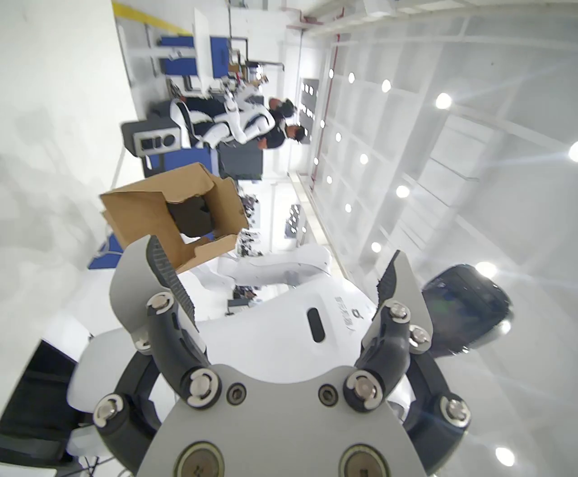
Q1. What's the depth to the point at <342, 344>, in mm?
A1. It's 357 millimeters away.

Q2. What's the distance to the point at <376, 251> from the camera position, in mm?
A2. It's 5859 millimeters away.

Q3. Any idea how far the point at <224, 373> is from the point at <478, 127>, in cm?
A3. approx 502.7 centimeters

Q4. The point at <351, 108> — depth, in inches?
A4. I'd say 220.6 inches.

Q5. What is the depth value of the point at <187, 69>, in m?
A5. I'd say 2.380 meters.

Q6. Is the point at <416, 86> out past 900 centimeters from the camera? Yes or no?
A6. No.

